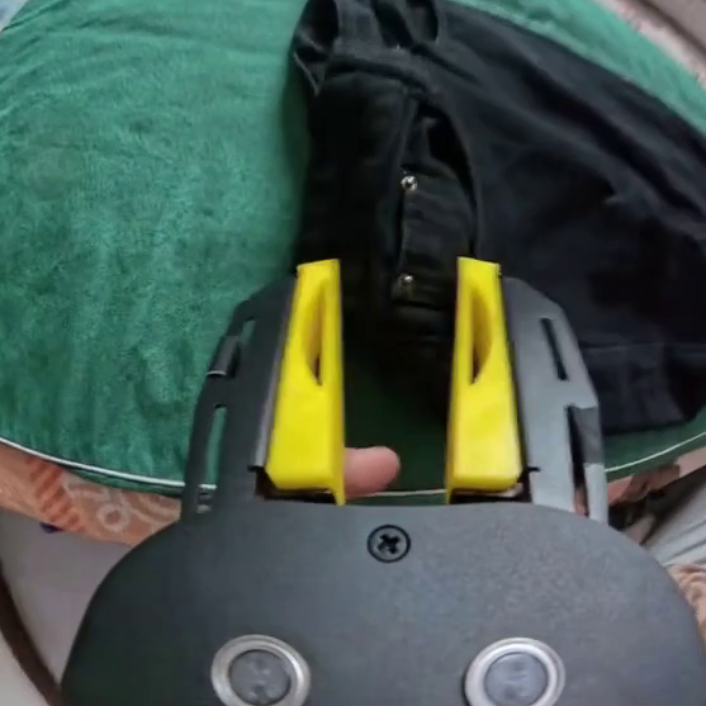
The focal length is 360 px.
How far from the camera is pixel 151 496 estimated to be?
0.952 feet

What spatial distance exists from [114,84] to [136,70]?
31 millimetres

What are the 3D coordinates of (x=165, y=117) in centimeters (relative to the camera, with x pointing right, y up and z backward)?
(-20.6, 23.0, -29.2)

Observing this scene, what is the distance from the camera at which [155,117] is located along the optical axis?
0.949 ft

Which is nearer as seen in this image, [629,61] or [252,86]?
[252,86]

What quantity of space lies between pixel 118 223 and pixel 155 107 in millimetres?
138

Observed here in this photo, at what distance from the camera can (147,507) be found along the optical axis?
29.0cm

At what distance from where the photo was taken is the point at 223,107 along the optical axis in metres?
0.306

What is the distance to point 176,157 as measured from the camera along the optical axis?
0.965ft

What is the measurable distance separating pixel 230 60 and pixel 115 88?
139 millimetres

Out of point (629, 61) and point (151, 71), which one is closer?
point (151, 71)

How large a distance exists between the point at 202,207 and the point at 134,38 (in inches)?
10.94

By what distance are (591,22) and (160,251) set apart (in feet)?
3.199

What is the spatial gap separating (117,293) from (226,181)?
0.144m

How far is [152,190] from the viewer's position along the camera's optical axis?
288 millimetres

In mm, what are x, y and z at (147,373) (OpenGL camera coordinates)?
(-172, -24, -279)

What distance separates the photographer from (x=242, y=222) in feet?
1.002

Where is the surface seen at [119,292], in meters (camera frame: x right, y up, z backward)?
(-0.205, 0.043, -0.277)

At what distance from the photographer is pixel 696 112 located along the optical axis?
0.545 metres

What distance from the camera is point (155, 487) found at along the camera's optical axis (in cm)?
27.2

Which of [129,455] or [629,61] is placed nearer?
[129,455]
